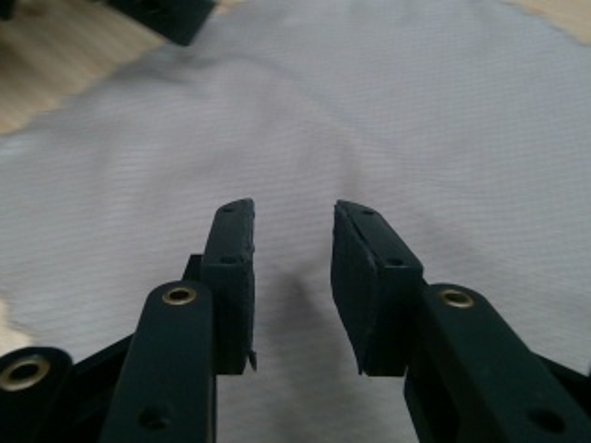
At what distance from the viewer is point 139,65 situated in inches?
6.92

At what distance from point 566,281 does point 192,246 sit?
119 millimetres

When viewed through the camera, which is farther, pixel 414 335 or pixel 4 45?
pixel 4 45

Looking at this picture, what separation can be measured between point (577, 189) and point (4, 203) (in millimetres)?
206

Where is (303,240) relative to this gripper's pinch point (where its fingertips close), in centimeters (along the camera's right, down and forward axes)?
(0.3, 0.0, 2.2)

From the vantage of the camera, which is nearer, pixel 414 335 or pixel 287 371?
pixel 414 335

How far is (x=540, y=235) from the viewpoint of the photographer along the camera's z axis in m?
0.14

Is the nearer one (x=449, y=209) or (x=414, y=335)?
(x=414, y=335)

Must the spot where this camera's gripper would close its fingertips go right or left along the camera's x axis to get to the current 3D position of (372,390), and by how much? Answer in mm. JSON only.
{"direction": "right", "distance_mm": 22}

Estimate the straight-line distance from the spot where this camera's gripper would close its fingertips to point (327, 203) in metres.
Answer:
0.04

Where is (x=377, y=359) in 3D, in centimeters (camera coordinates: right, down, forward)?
(1.5, 2.6, 7.8)

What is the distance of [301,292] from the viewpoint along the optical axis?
0.13 meters

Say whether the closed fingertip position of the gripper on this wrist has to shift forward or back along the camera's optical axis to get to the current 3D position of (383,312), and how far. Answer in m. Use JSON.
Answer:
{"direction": "back", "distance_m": 0.038}

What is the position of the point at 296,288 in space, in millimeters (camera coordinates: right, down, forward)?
(0, 21, 126)

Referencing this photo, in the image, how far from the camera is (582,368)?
0.12 metres

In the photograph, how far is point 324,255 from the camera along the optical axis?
133 mm

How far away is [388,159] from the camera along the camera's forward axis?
0.15 m

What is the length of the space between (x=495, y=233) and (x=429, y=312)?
0.281 ft

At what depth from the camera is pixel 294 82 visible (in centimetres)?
17.4

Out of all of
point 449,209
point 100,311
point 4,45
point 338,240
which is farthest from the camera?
point 4,45

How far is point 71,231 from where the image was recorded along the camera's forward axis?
13.2cm

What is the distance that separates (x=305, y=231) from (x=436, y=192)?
0.05m

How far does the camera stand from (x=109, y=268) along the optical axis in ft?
0.41

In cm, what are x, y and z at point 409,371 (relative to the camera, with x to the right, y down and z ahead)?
(2.1, 2.8, 7.6)

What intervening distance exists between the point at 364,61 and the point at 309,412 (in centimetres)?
14.6

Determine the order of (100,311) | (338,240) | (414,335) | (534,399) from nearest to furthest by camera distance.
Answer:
(534,399) < (414,335) < (338,240) < (100,311)

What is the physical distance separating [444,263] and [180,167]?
0.323ft
